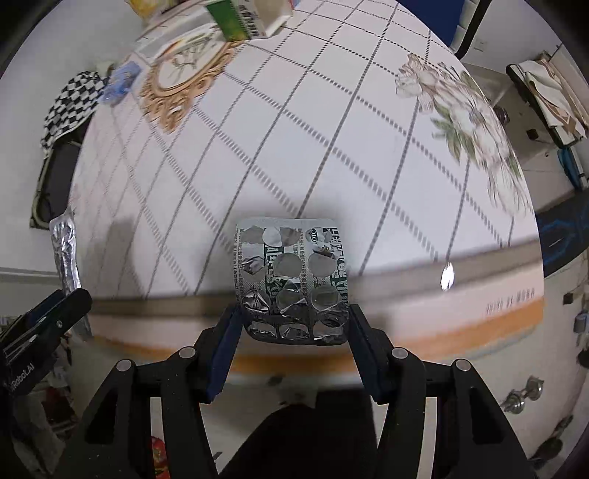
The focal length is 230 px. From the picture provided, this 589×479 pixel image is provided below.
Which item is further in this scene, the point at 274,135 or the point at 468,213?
the point at 274,135

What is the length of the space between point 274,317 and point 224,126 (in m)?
0.171

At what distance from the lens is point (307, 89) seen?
164 mm

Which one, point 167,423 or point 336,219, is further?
point 336,219

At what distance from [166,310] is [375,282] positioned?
0.172 m

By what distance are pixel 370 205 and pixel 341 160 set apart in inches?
1.53

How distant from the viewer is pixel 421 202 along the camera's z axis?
0.441 feet

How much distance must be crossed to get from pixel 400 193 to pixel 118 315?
296 mm

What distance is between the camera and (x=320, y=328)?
10.6 cm

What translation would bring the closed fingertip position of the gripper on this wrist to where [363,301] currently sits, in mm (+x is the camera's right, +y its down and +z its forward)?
(44, -3, 9)

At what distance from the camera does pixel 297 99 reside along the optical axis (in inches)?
6.48

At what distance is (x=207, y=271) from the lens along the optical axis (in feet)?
0.548

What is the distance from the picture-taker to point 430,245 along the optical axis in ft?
0.429

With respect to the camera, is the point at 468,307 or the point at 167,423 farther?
the point at 468,307

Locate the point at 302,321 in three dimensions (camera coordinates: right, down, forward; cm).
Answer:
(0.5, 3.4, 10.5)

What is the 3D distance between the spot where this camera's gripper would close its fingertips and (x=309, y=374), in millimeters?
52

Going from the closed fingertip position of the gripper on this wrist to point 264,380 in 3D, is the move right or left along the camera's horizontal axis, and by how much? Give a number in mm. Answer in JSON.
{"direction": "left", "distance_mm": 22}

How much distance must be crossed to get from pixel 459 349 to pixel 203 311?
0.641 feet

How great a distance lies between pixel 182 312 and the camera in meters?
0.170

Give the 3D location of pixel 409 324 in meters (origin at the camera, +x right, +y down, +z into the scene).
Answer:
(0.077, 0.048, 0.129)

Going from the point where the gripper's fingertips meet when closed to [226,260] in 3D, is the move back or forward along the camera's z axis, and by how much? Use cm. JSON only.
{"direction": "forward", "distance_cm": 3.5}

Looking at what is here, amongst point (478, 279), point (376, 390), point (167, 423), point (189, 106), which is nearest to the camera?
point (167, 423)

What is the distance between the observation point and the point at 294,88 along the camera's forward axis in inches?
6.56

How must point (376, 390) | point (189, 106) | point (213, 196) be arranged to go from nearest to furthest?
point (376, 390)
point (213, 196)
point (189, 106)

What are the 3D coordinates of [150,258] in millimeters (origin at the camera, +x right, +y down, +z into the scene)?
(-135, 8, 184)

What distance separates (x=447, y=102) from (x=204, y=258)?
0.822ft

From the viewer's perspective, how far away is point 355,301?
13.9 centimetres
